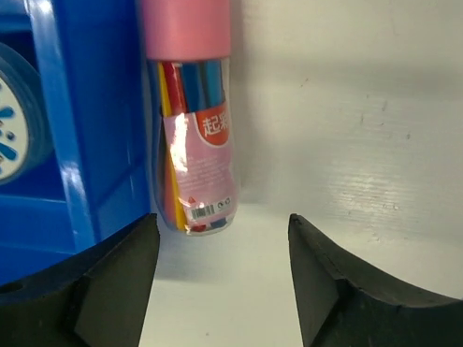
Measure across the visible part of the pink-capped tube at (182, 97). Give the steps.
Actual span ≈ 3.8 cm
Edge pixels: (152, 99), (226, 96)
Span in the image = √((226 − 152)² + (99 − 96)²) = 74 px
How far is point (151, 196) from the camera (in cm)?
24.6
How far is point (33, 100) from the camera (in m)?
0.151
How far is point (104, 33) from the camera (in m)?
0.165
